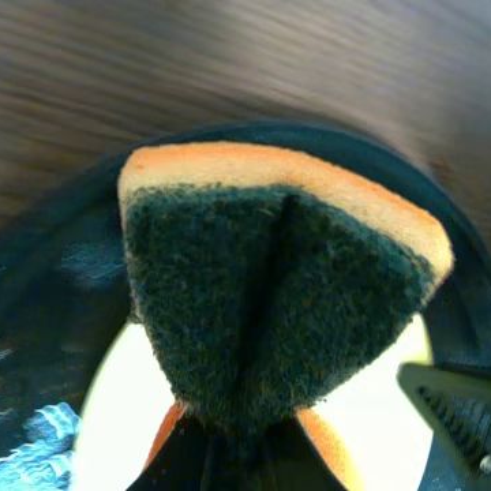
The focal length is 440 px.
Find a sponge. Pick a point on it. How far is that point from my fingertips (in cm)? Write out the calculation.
Where the fingertips would meet: at (234, 403), depth ≈ 9.5 cm
Sponge: at (288, 261), depth ≈ 7.2 cm
Forward = object depth - fingertip depth = 7.2 - 9.5 = -2.3 cm
Right of the fingertips ≈ 0.9 cm
Down from the fingertips ≈ -3.1 cm
Distance = sqrt(forward^2 + right^2 + down^2) = sqrt((-2.3)^2 + 0.9^2 + (-3.1)^2) = 4.0 cm
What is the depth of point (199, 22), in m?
0.200
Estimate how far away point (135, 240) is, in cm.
6.9
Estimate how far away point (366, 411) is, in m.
0.242
